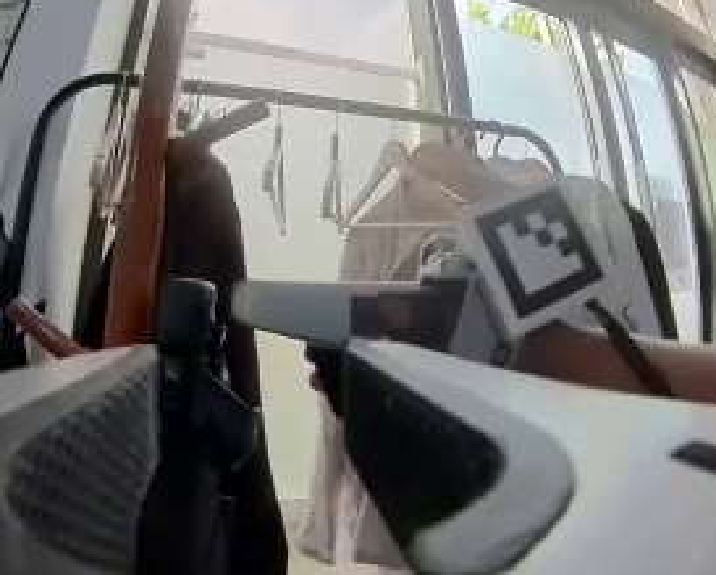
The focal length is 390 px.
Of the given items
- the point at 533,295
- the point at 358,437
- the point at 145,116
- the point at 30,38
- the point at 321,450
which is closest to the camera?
the point at 358,437

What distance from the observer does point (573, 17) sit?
156.9cm

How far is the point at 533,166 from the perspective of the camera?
760 mm

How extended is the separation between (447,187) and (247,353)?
0.427 meters

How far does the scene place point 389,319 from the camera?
0.657 feet

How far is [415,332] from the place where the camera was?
0.201m

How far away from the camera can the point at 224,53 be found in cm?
96.1

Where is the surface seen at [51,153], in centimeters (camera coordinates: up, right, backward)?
(18.8, -48.2, -47.8)

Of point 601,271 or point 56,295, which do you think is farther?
point 56,295

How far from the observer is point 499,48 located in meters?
1.374

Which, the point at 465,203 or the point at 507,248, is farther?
the point at 465,203

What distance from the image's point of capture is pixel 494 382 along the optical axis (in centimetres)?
8.1

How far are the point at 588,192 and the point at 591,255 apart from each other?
0.534 metres

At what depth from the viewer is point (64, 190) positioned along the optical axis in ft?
1.716

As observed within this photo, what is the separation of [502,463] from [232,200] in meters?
0.378

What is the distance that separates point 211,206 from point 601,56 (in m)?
2.087

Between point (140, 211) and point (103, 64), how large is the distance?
64.1cm

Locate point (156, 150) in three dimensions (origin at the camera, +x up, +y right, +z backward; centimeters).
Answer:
(9.5, -14.6, -25.0)

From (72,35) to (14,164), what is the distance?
0.268 meters

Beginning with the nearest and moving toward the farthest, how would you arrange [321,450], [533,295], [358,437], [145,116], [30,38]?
[358,437], [533,295], [145,116], [30,38], [321,450]

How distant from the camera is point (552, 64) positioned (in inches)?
59.17

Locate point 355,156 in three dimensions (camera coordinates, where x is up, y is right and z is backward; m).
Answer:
(0.243, 0.001, -0.723)

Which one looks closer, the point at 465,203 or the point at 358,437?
the point at 358,437
